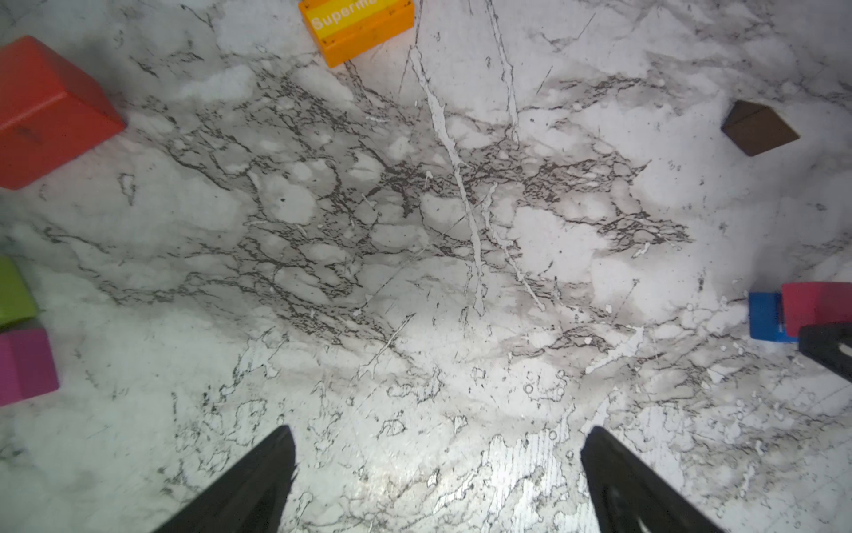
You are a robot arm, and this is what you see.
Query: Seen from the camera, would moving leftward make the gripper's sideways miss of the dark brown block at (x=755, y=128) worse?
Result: yes
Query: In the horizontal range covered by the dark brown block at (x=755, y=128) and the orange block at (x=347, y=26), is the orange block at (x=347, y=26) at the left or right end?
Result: left
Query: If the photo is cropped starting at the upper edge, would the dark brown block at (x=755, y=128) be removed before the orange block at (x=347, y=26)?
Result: no
